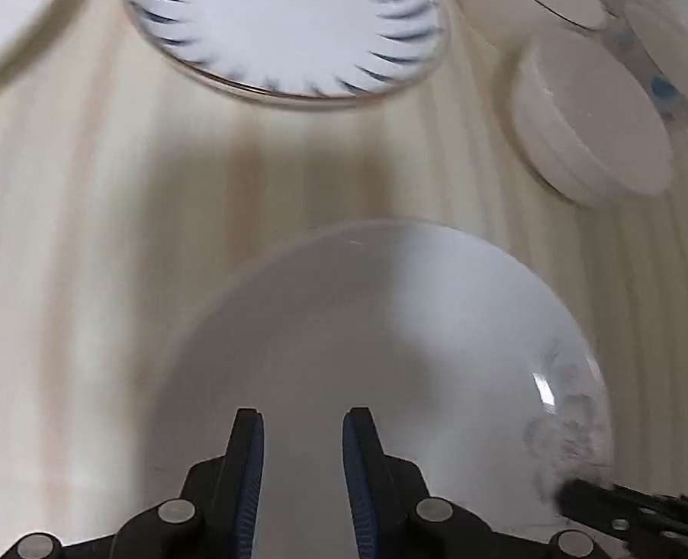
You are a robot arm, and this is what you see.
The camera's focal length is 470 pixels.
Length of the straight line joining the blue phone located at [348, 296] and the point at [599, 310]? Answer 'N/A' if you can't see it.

N/A

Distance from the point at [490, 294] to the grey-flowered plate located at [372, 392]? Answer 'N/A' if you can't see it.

My estimate is 5.9cm.

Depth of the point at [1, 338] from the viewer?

Maybe 15.1cm.

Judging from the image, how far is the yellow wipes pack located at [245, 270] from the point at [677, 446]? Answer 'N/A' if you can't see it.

N/A

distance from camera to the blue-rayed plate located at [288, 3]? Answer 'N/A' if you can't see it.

Somewhere near 24.7cm.

